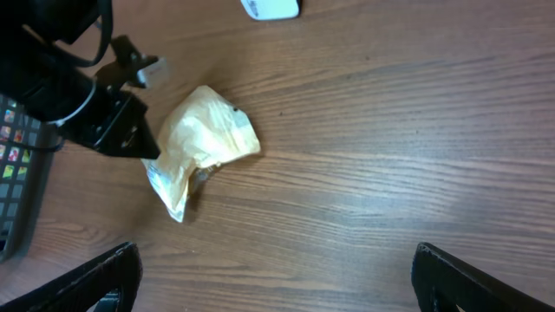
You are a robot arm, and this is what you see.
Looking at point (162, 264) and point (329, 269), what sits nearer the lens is point (329, 269).
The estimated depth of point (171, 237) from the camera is forty-five centimetres.
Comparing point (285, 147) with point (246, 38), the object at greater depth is point (246, 38).
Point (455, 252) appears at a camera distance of thirty centimetres.
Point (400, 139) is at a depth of thirty-four centimetres.
